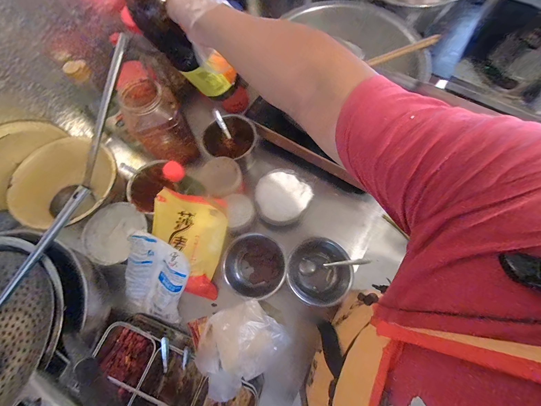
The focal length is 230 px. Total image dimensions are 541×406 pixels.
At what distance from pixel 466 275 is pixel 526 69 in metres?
1.66

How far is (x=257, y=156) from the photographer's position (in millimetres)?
657

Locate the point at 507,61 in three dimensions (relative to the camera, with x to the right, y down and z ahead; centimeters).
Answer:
(118.8, -70.7, 115.0)

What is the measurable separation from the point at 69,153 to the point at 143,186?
0.23 metres

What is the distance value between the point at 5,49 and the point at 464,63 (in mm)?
1835

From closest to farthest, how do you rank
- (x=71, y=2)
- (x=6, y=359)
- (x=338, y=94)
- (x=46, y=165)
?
1. (x=338, y=94)
2. (x=6, y=359)
3. (x=71, y=2)
4. (x=46, y=165)

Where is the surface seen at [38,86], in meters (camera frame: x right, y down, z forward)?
(-0.500, -0.251, 0.494)

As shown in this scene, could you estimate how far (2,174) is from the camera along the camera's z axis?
506 mm

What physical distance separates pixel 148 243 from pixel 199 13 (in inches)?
14.77

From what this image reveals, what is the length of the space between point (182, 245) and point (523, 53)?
171.3 cm

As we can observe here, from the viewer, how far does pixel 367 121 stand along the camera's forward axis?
20.9 cm

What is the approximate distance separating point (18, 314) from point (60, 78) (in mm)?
496

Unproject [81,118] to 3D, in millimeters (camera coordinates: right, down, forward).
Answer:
(-506, -226, 616)

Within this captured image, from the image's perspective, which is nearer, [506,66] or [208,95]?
[208,95]

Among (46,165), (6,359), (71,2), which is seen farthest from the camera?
(46,165)

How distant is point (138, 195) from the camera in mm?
539

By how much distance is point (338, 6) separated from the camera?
52.7cm

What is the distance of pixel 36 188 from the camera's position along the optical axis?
1.728 ft

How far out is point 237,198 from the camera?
0.51 meters

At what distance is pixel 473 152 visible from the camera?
0.16 metres

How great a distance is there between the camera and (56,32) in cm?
48.1

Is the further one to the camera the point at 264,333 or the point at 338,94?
the point at 264,333
